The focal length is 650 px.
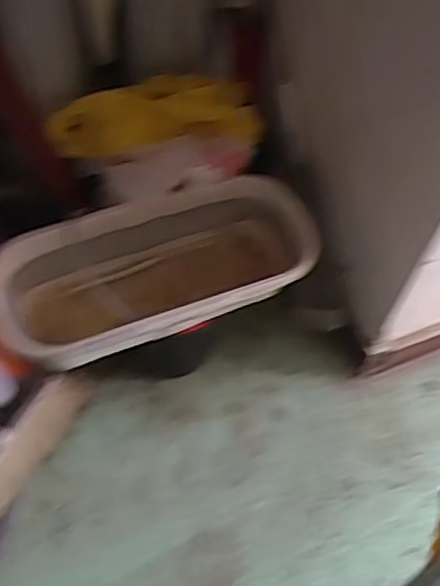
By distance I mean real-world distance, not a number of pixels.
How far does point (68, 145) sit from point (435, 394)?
0.913m

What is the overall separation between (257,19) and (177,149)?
0.521m

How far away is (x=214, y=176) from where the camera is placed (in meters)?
1.110

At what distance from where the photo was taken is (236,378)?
1.392 m

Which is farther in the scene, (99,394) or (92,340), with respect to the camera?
(99,394)

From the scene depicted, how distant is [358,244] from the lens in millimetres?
1423

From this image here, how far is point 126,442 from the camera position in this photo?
51.09 inches

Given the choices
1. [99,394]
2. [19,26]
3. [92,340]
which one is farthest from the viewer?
[99,394]

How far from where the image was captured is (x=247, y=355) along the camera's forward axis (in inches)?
55.39

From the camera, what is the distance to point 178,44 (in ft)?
4.644

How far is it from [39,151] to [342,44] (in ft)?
2.095

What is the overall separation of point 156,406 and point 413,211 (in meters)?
0.713

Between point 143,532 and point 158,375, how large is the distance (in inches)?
12.09

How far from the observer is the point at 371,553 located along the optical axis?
1.202 meters

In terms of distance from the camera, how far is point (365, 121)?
141.3 cm

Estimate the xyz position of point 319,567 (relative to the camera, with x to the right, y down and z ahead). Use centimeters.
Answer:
(17.5, 48.4, 118.8)

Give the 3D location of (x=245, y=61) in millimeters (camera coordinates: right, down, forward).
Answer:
(58, -525, 1431)

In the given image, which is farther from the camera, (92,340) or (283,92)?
(283,92)

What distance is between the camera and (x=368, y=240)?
1.430m

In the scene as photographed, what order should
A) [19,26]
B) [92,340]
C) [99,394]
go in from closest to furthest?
[92,340], [19,26], [99,394]

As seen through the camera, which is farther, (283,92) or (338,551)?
(283,92)

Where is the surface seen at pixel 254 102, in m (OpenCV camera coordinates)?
(0.071, -0.391, 1.303)

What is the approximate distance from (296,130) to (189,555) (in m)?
0.869
